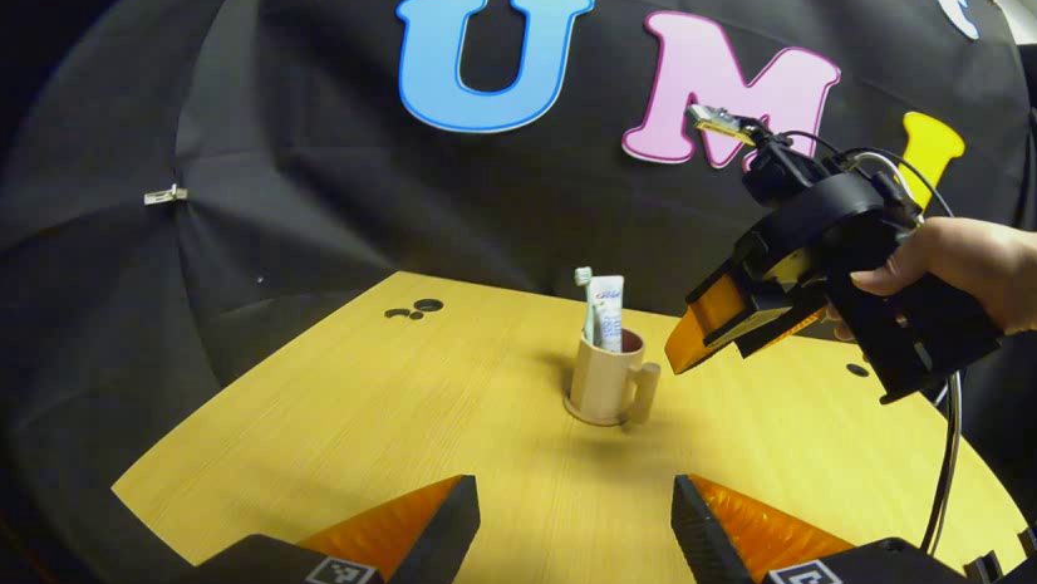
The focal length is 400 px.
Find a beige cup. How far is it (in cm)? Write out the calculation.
Location: (612, 371)
Opposite edges: (574, 368), (656, 388)
Apparent size = √((656 - 574)² + (388 - 368)²) = 84 px
True size ≈ 9.1 cm
Depth = focal length × true size / apparent size = 400 × 9.1 / 84 = 43.3 cm
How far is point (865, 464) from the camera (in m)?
0.37
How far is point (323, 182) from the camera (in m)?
0.60
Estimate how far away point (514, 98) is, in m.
0.54
